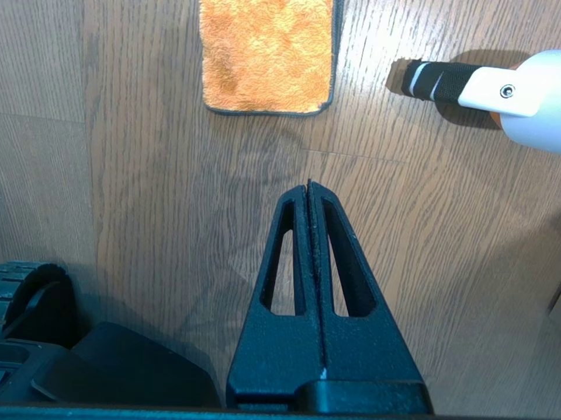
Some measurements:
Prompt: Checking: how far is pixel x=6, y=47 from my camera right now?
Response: 39.5 cm.

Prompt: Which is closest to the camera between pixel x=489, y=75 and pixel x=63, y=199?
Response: Pixel x=489, y=75.

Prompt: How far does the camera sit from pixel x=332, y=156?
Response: 42.0 cm.

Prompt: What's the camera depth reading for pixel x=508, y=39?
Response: 36.7 cm.

